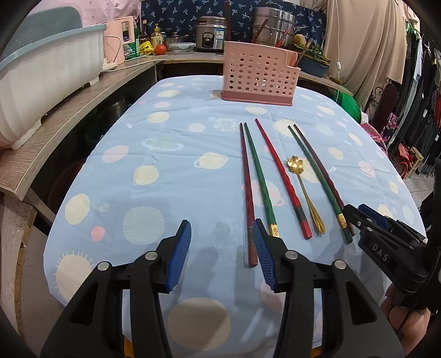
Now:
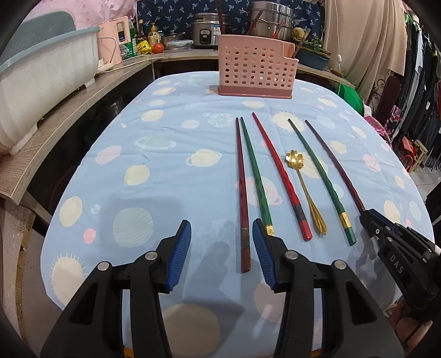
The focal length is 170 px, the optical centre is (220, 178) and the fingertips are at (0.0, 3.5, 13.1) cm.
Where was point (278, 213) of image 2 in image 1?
[281, 213]
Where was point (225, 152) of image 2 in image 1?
[231, 155]
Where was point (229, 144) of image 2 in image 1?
[234, 149]
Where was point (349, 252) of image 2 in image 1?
[345, 250]
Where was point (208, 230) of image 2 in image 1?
[217, 227]
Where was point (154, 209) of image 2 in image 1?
[165, 208]
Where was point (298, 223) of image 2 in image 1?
[299, 223]
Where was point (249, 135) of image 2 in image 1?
[253, 140]
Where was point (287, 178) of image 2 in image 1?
[289, 181]
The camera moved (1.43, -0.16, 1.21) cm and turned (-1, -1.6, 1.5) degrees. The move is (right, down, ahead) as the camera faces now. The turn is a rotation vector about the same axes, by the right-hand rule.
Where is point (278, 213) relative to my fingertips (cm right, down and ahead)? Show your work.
Same point in image 1: (281, 213)
Lens distortion: small
Corrected for the turn = (281, 213) rotated by (1, 1.6, -1.5) degrees = (287, 209)
Disparity in x = 287 − 278 = 9 px, too small to triangulate
Depth by eye ≈ 16.4 cm
Right of the camera ≈ 5.9 cm
Down from the camera ≈ 3.6 cm
Offset = (right, down, depth) − fingertips = (5.9, 3.6, 16.4) − (0.0, 3.5, 13.1) = (5.9, 0.1, 3.3) cm
Between the fingers? no
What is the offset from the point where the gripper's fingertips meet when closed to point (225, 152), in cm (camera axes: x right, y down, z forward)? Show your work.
Same point in image 1: (231, 155)
Lens distortion: small
Corrected for the turn = (231, 155) rotated by (1, 1.6, -1.5) degrees = (235, 152)
Disparity in x = 235 − 225 = 10 px
Pixels from centre = 235 − 220 = 15 px
Depth = (focal length × move right − pixels from centre × move ahead) / disparity = (170 × 1.43 − 15 × 1.21) / 10 = (243.1 − 18.15) / 10 = 224.95 / 10 = 22.5 cm
Right of the camera = (x − centre x) × depth / focal length = (225 − 220) × 22.5 / 170 = 0.7 cm
Down from the camera = (y − centre y) × depth / focal length = (152 − 178) × 22.5 / 170 = -3.4 cm
Offset = (right, down, depth) − fingertips = (0.7, -3.4, 22.5) − (0.0, 3.5, 13.1) = (0.7, -6.9, 9.4) cm
Between the fingers? no
